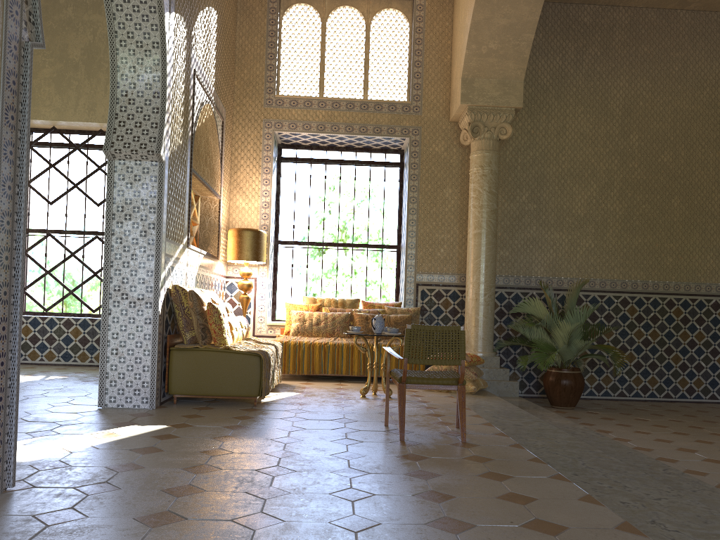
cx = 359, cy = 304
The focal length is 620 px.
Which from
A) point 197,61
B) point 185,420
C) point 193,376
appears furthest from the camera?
point 197,61

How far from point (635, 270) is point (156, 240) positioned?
9.96 meters

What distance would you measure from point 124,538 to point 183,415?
13.1 ft

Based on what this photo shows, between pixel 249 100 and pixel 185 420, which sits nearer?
pixel 185 420

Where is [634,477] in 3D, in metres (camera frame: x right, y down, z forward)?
(2.32, 1.46, 5.27)

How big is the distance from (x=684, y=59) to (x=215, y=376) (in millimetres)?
11874

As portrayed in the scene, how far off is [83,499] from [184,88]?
6395mm

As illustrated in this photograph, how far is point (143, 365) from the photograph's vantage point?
7765 mm

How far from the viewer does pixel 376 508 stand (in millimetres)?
4178

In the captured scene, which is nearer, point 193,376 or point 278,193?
point 193,376

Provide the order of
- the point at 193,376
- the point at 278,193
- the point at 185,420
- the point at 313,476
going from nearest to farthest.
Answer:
the point at 313,476 → the point at 185,420 → the point at 193,376 → the point at 278,193

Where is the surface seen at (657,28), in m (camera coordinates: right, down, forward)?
(6.31, -5.87, 13.22)

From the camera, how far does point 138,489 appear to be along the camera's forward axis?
14.5 feet

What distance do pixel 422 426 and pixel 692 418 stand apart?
6.42 m

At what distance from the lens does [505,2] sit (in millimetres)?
10927

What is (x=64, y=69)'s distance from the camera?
12685 millimetres

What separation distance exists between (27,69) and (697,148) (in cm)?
1312

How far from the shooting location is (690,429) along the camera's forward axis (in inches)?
390

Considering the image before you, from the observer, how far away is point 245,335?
10.0 meters

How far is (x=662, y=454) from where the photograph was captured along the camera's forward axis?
7.95 metres

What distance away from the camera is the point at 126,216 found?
7.77 m

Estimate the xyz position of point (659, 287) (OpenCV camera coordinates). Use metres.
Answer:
(6.34, -0.37, 13.17)

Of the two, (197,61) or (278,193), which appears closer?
(197,61)
